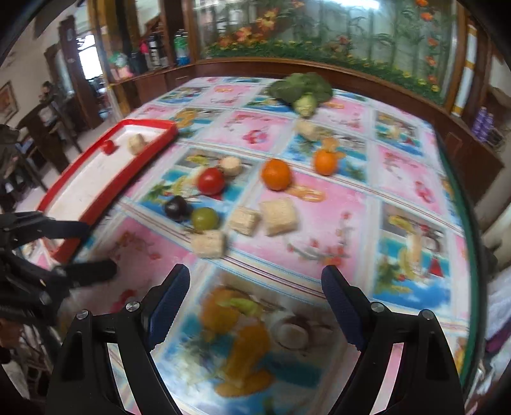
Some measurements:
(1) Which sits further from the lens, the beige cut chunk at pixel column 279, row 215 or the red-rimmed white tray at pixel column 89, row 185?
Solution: the red-rimmed white tray
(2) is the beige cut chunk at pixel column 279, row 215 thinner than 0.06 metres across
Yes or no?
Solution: yes
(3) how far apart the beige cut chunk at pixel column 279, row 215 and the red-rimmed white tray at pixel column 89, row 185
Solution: approx. 0.327 metres
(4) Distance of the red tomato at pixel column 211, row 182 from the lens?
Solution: approx. 0.206 metres
